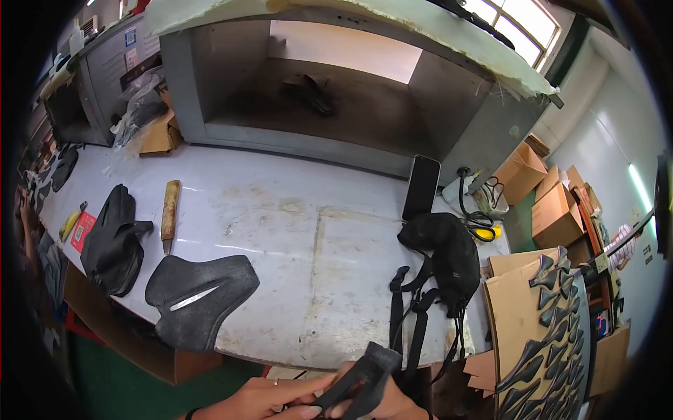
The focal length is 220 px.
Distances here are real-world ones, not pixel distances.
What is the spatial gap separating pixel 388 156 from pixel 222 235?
0.423 metres

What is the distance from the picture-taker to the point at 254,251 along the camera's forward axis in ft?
1.257

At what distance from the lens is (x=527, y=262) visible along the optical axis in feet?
1.606

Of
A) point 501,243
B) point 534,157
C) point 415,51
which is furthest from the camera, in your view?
point 534,157

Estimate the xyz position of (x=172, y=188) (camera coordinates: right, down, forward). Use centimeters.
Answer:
(-39.9, -3.9, 38.9)

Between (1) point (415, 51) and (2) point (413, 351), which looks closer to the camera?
(2) point (413, 351)

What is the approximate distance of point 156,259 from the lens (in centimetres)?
31.0

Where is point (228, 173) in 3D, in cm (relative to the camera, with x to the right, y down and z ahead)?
(-27.5, -7.6, 46.3)

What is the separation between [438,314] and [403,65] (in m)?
0.885

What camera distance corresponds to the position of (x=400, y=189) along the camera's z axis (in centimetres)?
54.6

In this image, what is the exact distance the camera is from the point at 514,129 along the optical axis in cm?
37.6

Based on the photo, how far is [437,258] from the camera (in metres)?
0.402

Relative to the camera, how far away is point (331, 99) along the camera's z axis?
1.817 ft

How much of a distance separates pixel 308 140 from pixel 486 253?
0.568m

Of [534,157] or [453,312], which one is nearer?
[453,312]

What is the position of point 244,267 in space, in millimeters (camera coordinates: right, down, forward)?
(-182, 115, 358)

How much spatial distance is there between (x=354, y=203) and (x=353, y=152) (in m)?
0.124

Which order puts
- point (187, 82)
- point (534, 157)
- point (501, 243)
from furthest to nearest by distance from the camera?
point (534, 157) → point (501, 243) → point (187, 82)

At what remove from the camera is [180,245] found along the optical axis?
0.348 m

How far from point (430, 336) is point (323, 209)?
14.16 inches

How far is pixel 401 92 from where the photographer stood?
732 millimetres

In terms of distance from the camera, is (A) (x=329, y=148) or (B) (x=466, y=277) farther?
(A) (x=329, y=148)

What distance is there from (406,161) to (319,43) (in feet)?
1.975
